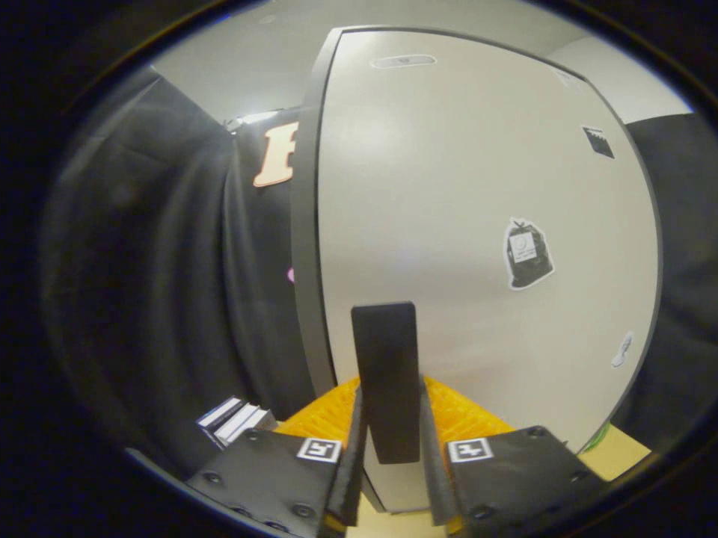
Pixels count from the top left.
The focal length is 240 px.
From the lens, the point at x=218, y=178 is about 79.8cm away.
From the viewpoint of this photo, the point at x=218, y=271 is 81.4cm away.
From the look of it, the point at x=245, y=157 is 80.4cm from the camera.
In camera coordinates, the point at x=292, y=374 has a depth of 76.2cm.
The depth at the point at x=234, y=329 is 80.7cm.
In this image, the depth of the point at x=286, y=150 is roughly 76.2cm.
From the look of it, the point at x=241, y=276 is 79.9cm from the camera.
